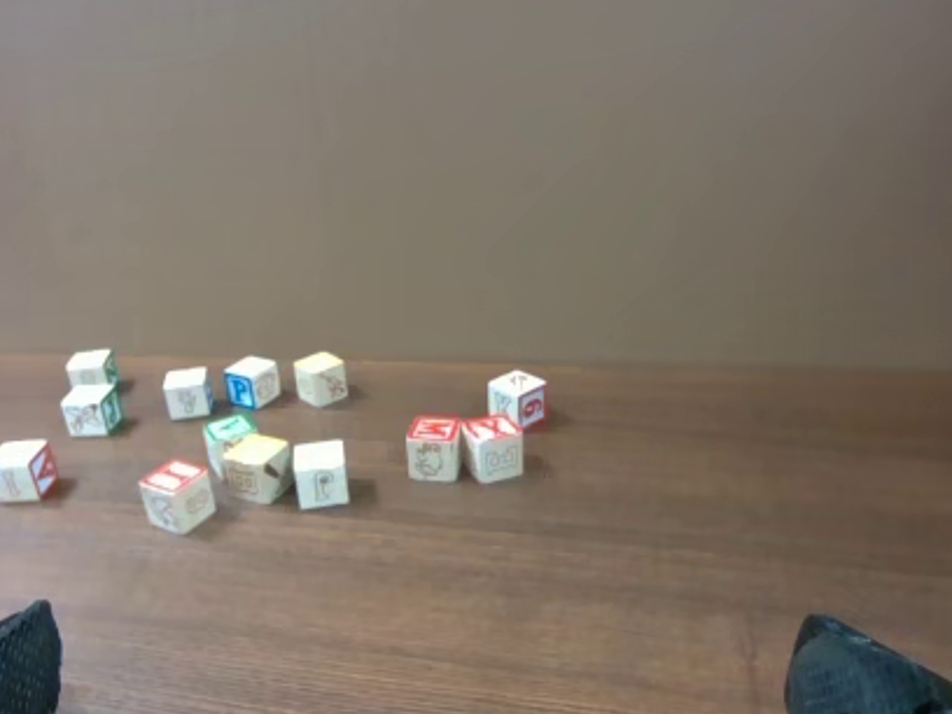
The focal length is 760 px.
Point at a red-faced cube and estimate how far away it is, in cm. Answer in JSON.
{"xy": [176, 484], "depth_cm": 44.1}
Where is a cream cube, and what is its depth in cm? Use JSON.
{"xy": [19, 467], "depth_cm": 47.7}
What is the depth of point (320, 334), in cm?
67.0
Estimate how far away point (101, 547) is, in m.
0.44
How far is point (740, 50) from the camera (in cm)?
50.9
